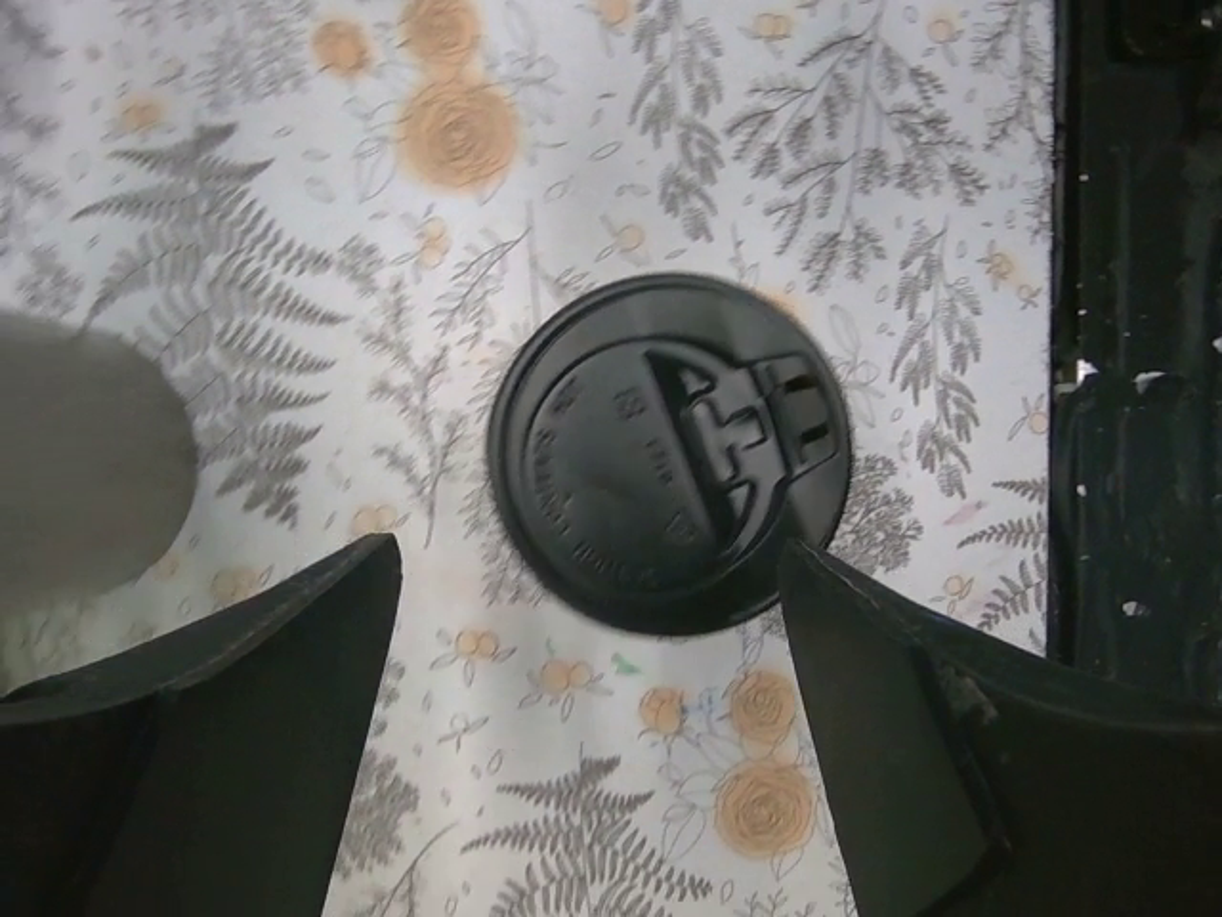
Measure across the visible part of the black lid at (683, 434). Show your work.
Actual span ≈ 8.3 cm
Edges: (550, 587), (786, 318)
Span in pixels = √((786 − 550)² + (587 − 318)²) = 358 px
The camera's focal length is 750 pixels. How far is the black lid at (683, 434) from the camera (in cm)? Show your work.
Depth = focal length × actual span ÷ span in pixels = 750 × 8.3 ÷ 358 = 17.4 cm
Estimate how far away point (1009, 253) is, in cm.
29.5
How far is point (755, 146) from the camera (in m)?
0.291
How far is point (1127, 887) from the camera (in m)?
0.058
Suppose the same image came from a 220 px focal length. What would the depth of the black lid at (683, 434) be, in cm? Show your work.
Depth = focal length × actual span ÷ span in pixels = 220 × 8.3 ÷ 358 = 5.1 cm
